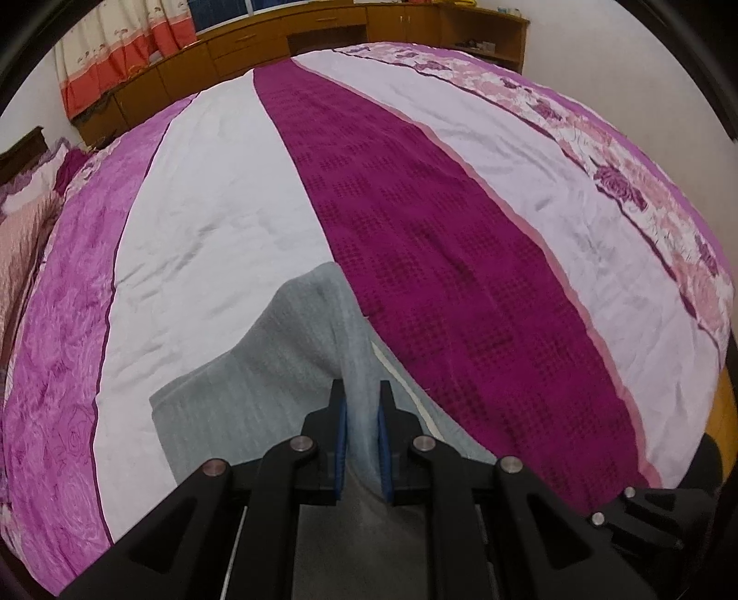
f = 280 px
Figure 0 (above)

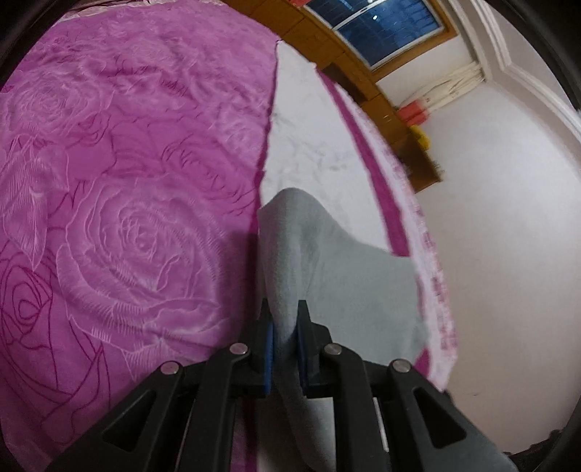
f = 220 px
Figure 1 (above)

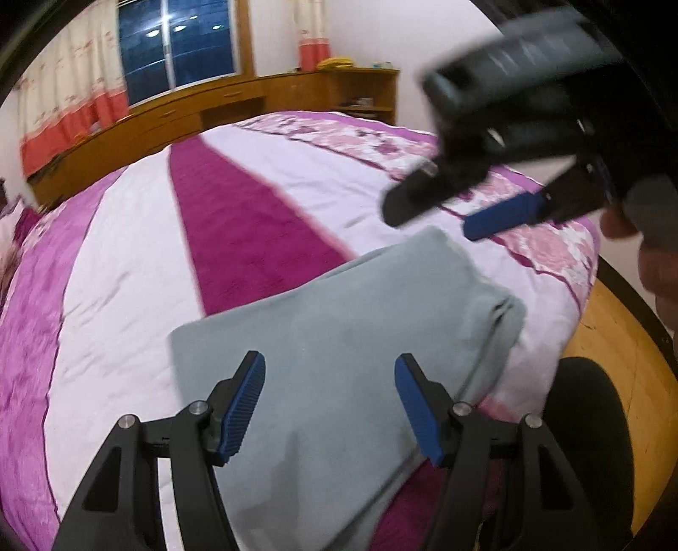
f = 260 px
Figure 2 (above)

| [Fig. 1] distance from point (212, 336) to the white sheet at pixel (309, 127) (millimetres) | 374 |
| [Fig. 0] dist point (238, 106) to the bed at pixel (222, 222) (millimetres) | 501 |
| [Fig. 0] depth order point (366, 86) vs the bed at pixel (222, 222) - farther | point (366, 86) |
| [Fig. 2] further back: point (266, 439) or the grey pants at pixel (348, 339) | grey pants at pixel (348, 339) |
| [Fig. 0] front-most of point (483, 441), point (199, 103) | point (483, 441) |
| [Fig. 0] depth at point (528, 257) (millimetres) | 216 |
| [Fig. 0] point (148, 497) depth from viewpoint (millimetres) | 145 |
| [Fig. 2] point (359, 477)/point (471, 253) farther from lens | point (471, 253) |
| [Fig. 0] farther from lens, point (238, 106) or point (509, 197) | point (238, 106) |
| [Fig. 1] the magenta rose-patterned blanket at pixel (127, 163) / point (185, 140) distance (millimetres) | 59 |
